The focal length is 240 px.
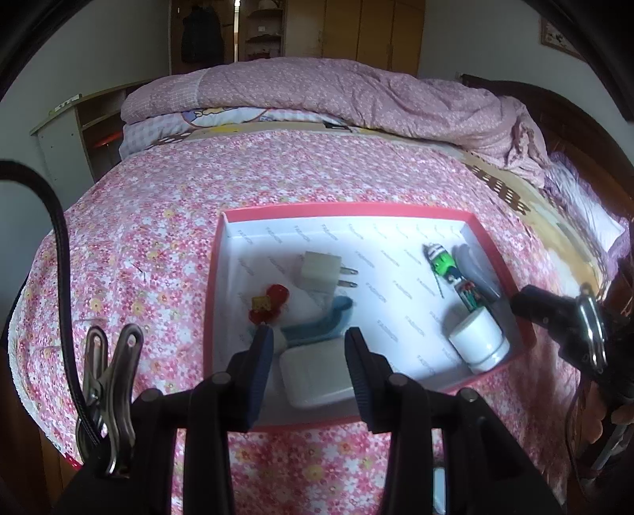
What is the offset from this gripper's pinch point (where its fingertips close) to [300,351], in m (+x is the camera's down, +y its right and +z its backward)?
(0.017, -0.004, -0.021)

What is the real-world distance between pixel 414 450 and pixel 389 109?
80.8 cm

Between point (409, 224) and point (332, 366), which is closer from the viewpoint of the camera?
point (332, 366)

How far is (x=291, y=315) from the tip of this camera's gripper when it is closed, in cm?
5.4

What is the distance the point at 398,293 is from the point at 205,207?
0.745ft

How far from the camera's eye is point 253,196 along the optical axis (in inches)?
10.64

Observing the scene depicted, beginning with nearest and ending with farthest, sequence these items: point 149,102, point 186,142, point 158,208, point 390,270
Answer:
1. point 390,270
2. point 158,208
3. point 186,142
4. point 149,102

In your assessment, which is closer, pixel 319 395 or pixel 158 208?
pixel 319 395

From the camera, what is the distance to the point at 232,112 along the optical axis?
59.0 cm

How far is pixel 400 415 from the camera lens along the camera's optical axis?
60mm

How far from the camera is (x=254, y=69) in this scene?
560 millimetres

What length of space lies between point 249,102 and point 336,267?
651 mm

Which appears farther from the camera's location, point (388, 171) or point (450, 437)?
point (388, 171)

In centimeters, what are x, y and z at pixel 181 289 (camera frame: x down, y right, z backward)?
(1.6, -10.9, -19.2)

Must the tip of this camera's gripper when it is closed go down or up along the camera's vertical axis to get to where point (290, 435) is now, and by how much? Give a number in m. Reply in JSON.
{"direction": "down", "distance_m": 0.074}

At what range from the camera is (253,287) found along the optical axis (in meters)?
0.196

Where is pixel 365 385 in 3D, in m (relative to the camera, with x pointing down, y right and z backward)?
(0.042, 0.021, -0.079)

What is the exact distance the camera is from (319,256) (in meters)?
0.186

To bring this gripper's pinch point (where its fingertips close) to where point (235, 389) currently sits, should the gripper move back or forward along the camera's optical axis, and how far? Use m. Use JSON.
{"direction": "back", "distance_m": 0.057}

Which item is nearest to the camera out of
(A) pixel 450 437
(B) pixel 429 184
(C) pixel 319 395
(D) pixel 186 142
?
(A) pixel 450 437

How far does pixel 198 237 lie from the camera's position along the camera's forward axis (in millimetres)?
224

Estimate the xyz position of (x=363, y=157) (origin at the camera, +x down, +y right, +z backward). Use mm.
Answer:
(-224, 112, -432)

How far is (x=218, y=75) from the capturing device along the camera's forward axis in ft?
1.742

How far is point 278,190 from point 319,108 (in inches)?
20.18

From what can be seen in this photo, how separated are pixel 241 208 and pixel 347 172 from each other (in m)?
0.215

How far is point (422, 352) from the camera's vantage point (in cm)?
17.4

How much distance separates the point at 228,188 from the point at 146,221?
0.375 ft
